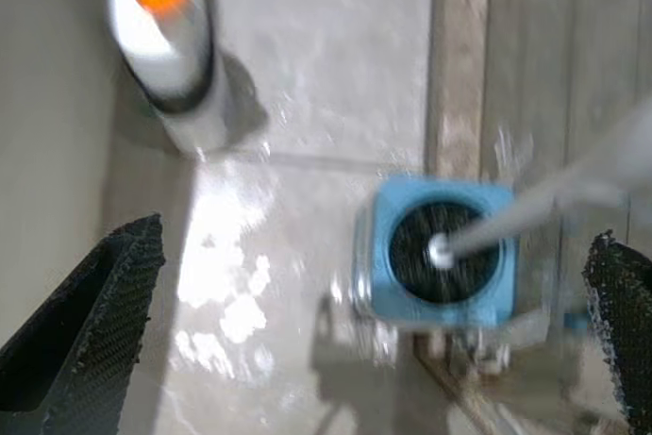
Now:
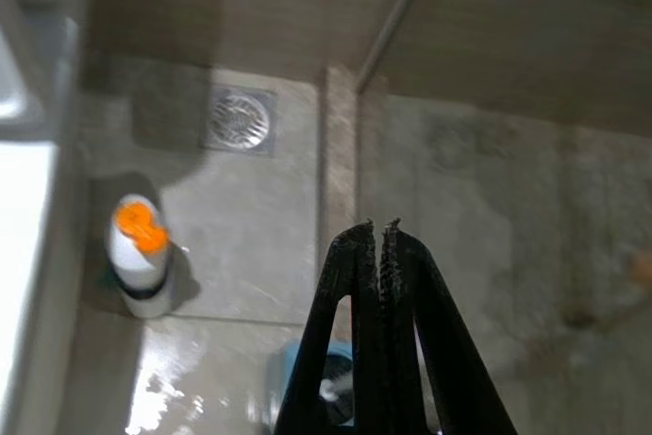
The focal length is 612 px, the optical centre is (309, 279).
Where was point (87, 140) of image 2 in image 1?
out of view
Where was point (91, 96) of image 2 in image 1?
out of view
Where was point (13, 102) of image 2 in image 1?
out of view
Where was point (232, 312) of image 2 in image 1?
[310, 150]
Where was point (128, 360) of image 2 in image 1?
[176, 211]
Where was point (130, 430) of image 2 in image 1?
[179, 298]
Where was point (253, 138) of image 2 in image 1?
out of view
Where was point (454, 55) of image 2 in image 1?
out of view
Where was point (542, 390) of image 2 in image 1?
out of view
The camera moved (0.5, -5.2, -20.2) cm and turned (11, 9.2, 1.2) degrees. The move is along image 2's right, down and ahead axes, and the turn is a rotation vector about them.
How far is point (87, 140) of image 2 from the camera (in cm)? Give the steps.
Same point in image 1: out of view, so can't triangulate
Depth ≈ 80.8 cm
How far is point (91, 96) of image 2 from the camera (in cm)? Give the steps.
Same point in image 1: out of view, so can't triangulate
Depth ≈ 82.2 cm
